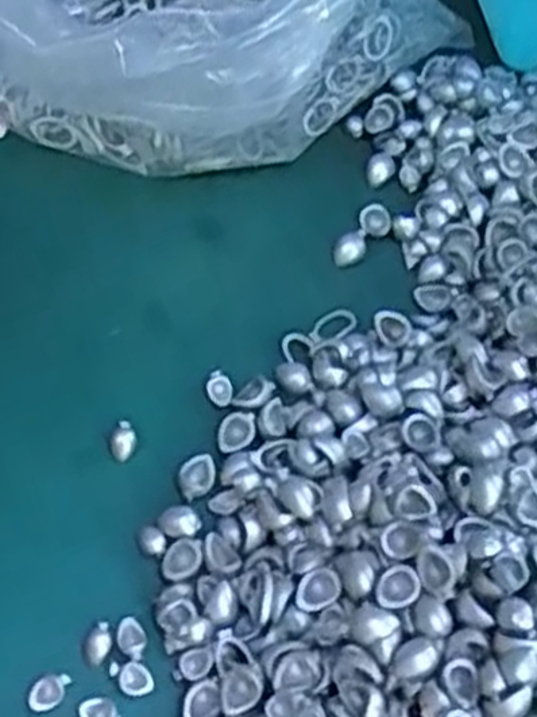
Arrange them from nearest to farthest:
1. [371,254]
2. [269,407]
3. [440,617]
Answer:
[440,617] < [269,407] < [371,254]

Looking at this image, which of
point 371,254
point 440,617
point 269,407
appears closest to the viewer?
point 440,617

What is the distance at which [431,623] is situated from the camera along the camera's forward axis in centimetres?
27.3

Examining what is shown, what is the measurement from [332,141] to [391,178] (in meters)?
0.025

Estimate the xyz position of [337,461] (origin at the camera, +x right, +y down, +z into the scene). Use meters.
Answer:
(0.020, 0.029, 0.301)

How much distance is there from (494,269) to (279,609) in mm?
131

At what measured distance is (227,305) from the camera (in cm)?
34.0

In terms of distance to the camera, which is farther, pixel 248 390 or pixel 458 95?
pixel 458 95

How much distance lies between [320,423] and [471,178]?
103 millimetres

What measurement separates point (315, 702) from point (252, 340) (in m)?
0.112

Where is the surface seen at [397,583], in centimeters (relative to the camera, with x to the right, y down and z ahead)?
(3.3, 5.8, 27.7)

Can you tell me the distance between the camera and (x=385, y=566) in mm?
280

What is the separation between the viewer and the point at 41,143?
35.6cm

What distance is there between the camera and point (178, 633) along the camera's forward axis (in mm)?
281

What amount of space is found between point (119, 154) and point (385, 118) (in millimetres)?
95

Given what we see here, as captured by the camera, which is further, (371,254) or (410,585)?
(371,254)

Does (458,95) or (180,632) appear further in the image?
(458,95)

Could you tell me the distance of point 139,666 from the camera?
0.280 meters

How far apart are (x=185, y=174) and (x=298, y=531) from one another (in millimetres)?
131

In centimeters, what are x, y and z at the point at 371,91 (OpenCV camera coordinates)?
(3.7, -9.5, 36.9)

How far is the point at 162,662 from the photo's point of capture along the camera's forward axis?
0.281 m

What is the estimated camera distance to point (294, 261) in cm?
34.7

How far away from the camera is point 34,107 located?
34.3cm
